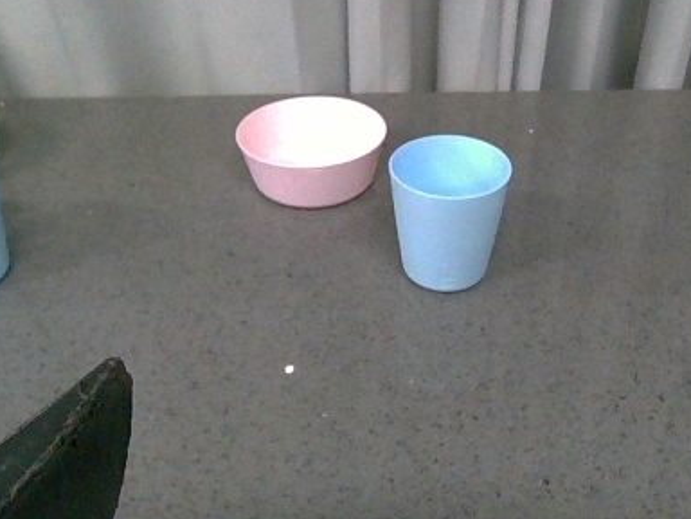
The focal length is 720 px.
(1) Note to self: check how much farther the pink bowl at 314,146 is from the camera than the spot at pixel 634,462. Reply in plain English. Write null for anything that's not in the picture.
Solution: The distance from the camera to the pink bowl at 314,146 exceeds that to the spot at pixel 634,462 by 0.263 m.
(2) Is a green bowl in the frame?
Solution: Nope
